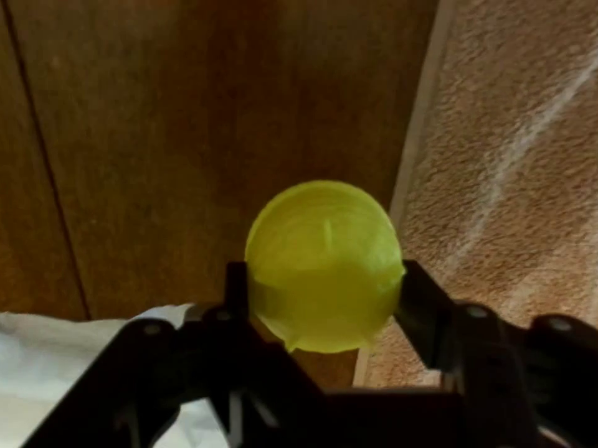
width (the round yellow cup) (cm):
5
